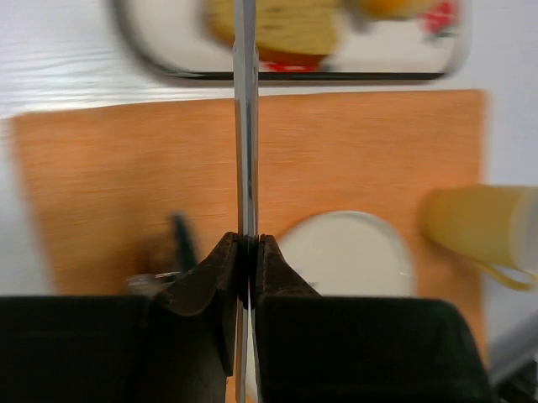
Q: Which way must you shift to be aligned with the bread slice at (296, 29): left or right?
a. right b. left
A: a. right
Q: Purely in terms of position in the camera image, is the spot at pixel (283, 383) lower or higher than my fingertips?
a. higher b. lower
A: b. lower
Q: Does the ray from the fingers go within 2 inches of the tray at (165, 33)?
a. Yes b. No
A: b. No
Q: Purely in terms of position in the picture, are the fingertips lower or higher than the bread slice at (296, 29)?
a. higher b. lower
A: b. lower
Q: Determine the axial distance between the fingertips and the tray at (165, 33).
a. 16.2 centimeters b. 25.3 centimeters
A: a. 16.2 centimeters
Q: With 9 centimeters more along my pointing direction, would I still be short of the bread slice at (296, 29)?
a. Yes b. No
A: a. Yes
